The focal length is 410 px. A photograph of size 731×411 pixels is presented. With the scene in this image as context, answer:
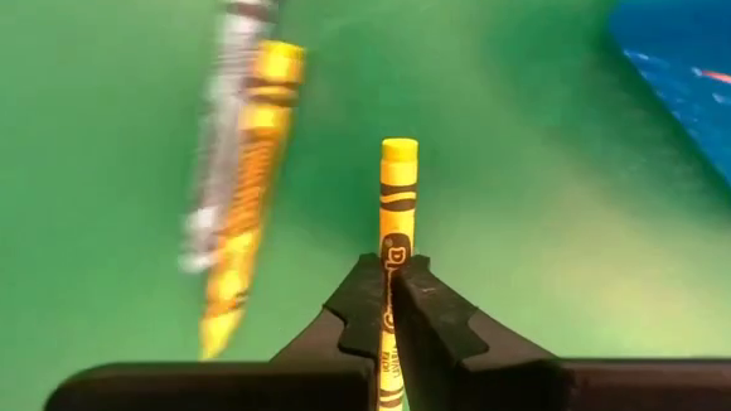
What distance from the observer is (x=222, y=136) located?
0.330 feet

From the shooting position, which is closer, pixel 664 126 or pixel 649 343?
pixel 664 126

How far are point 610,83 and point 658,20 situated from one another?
2.4 cm

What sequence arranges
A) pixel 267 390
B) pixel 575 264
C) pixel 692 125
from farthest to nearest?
pixel 575 264, pixel 692 125, pixel 267 390

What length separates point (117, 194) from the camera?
0.368 feet

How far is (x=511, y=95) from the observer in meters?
0.106

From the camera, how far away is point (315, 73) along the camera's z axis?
103 mm

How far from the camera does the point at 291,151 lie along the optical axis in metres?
0.109

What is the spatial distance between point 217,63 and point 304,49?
0.072ft

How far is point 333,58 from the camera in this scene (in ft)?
0.333

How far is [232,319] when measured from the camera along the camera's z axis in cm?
12.0

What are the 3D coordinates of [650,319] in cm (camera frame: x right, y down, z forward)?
(9.1, 3.6, 13.1)

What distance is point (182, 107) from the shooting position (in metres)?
0.105

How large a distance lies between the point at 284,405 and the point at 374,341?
0.103 ft

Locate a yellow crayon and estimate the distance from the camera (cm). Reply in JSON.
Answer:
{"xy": [396, 193], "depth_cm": 9.8}

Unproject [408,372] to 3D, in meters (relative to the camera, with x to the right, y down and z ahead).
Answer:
(0.009, 0.036, 0.088)

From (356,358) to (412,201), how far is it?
0.050m

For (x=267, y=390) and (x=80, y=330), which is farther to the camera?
(x=80, y=330)
